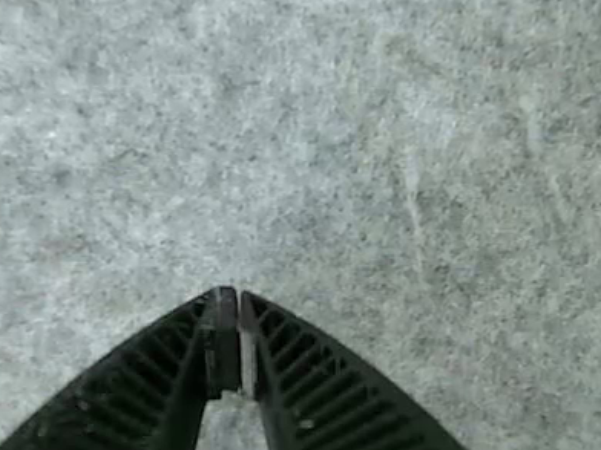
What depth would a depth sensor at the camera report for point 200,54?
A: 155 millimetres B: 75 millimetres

A: 155 millimetres

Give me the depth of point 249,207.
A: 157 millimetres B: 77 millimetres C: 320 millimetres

A: 157 millimetres

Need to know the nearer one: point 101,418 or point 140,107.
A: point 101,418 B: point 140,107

A: point 101,418

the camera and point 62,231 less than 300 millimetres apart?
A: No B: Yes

B: Yes

